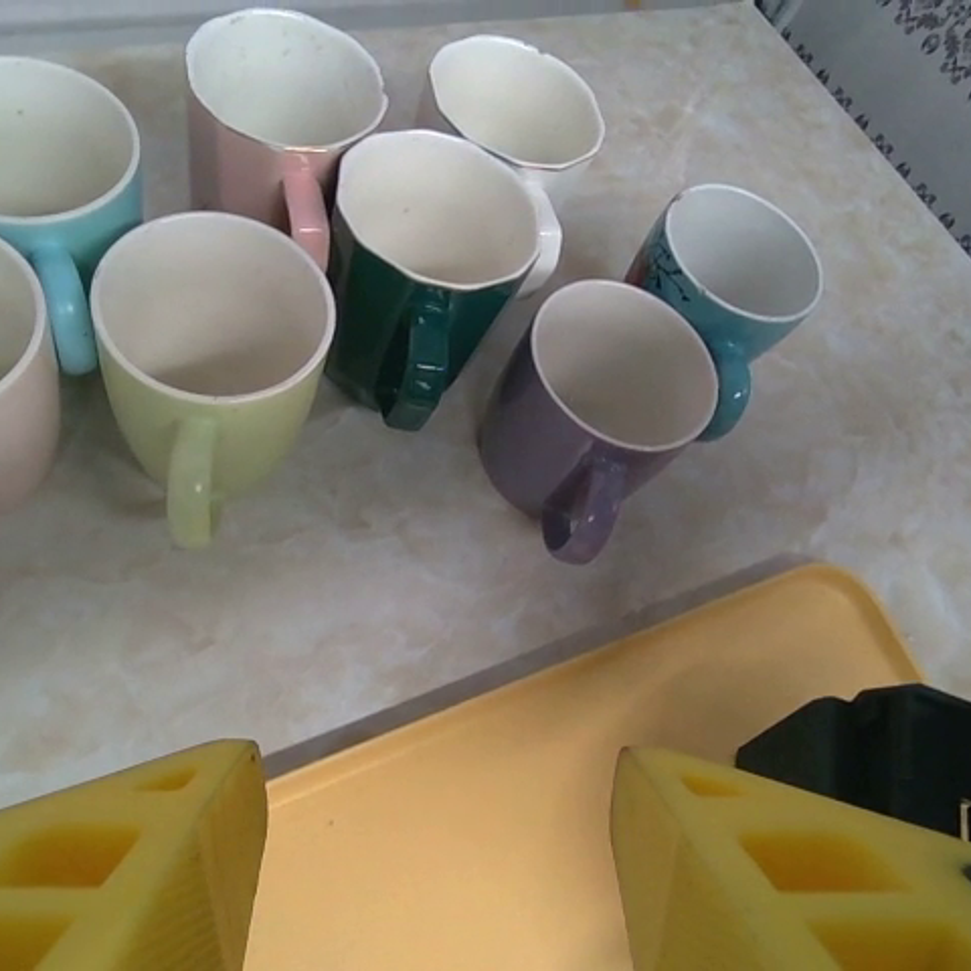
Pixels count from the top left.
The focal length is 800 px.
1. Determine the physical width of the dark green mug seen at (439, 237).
7.3 centimeters
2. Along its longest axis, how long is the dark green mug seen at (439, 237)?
11.6 centimeters
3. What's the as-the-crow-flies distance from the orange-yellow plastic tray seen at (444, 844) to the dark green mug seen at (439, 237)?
25.2 centimeters
